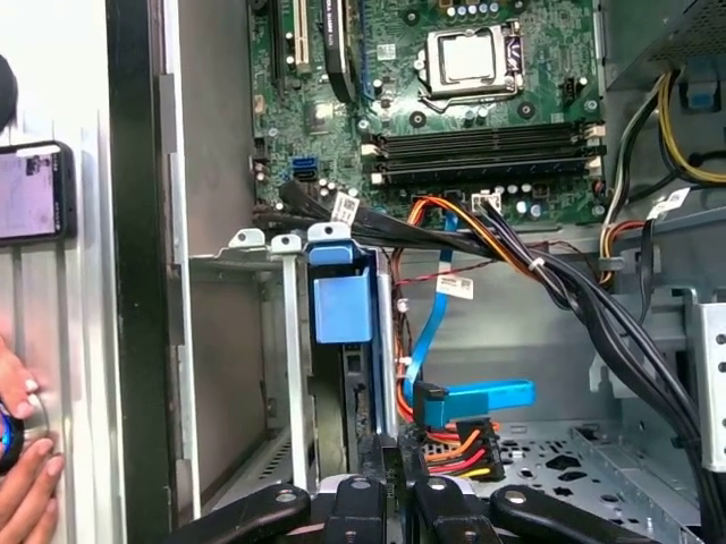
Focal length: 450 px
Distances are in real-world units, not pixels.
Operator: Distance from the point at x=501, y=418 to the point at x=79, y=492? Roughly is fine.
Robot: approx 340mm
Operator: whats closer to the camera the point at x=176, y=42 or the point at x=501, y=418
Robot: The point at x=176, y=42, I think.
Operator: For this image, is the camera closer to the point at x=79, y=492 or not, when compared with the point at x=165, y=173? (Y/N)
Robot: N.
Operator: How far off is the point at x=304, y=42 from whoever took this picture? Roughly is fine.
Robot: Around 312mm.
